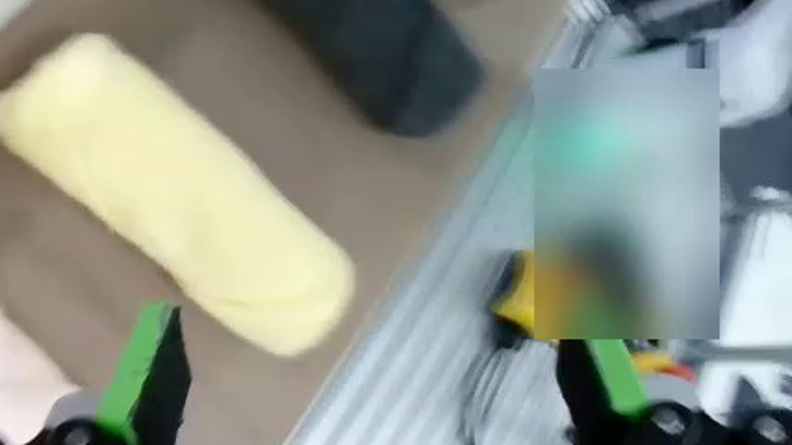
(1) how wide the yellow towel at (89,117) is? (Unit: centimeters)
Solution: About 7.4 cm.
